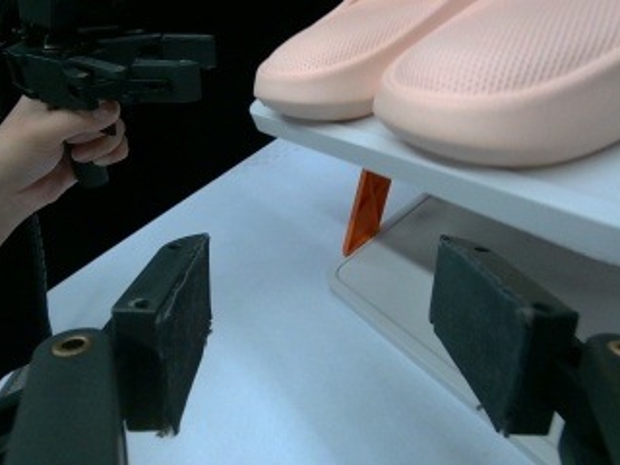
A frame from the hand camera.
The camera is separated from the surface at (49, 20) by 0.261 m.
The depth of the surface at (185, 444) is 0.301 m.
The z-distance from the camera to the surface at (330, 359) is 0.316 m.
The surface at (330, 152) sits 0.206 m from the camera.
From the viewpoint of this photo, the surface at (349, 301) is 0.338 m away.
Of the surface at (551, 248) and the surface at (601, 316), the one nearer the lens is the surface at (601, 316).
